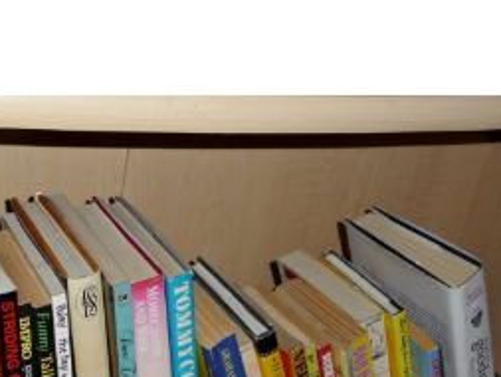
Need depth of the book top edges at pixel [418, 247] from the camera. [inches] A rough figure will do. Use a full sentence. Relative to the camera, the book top edges at pixel [418, 247] sits at a depth of 50 in.
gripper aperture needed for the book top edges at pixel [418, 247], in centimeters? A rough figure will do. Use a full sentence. A grasp on the book top edges at pixel [418, 247] requires a jaw opening of about 3 cm.
